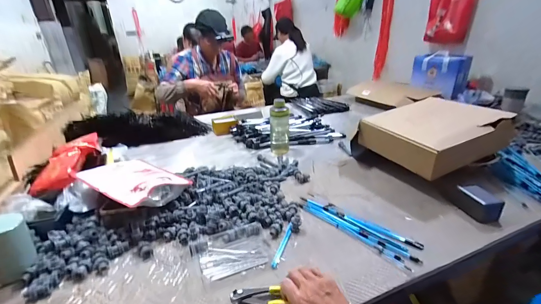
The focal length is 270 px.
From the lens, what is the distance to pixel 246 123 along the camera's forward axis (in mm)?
1084

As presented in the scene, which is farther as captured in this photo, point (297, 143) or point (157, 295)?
point (297, 143)

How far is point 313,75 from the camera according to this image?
2101 mm

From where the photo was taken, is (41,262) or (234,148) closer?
(41,262)

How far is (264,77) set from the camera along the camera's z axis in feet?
7.212

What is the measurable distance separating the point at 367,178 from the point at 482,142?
308mm

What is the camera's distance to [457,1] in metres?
1.298

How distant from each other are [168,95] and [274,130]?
0.747 meters

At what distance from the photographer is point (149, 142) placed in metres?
1.040

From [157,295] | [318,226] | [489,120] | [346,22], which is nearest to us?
[157,295]

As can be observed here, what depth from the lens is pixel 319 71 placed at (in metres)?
2.546

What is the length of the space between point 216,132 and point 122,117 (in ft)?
1.176

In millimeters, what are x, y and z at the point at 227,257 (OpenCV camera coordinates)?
(-85, 207, 522)

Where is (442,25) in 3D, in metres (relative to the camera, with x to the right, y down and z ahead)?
(0.889, -0.656, 1.382)

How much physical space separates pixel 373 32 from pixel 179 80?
1.425 m

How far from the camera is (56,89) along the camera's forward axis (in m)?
2.181

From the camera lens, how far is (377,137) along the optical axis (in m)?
0.755

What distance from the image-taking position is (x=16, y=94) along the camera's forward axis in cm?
204.8

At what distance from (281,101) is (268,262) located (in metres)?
0.526

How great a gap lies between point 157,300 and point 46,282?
20.0 cm

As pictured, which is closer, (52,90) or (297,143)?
(297,143)

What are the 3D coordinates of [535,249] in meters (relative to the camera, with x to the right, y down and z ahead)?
(1.146, 0.423, 1.156)

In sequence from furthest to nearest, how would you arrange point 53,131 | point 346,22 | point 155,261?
point 346,22
point 53,131
point 155,261
